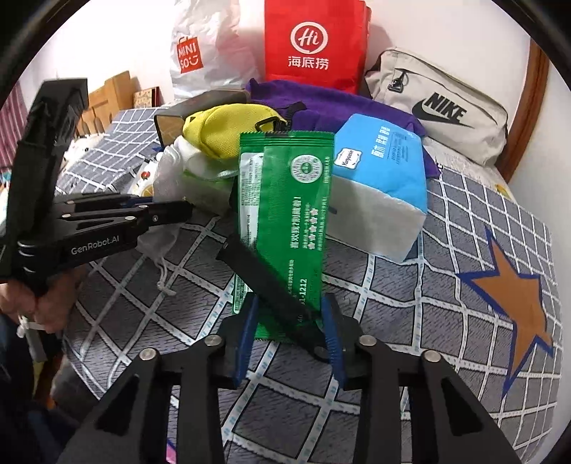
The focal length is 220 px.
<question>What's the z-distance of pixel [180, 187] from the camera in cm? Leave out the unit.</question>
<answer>15.9</answer>
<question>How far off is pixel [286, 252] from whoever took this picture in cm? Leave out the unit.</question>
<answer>11.1</answer>
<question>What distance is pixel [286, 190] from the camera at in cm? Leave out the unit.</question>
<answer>10.3</answer>
